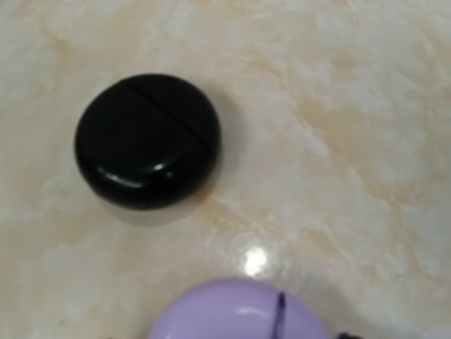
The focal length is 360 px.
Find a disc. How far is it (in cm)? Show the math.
Position in the image: (148, 140)
Edge pixels: (87, 182), (209, 101)
Apparent span = √((209 − 87)² + (182 − 101)²) = 146 px
Physical span ≈ 4.8 cm
Depth = focal length × physical span ÷ apparent span = 360 × 4.8 ÷ 146 = 11.8 cm
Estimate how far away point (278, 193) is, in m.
0.121
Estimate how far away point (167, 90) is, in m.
0.120
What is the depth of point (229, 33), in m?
0.154
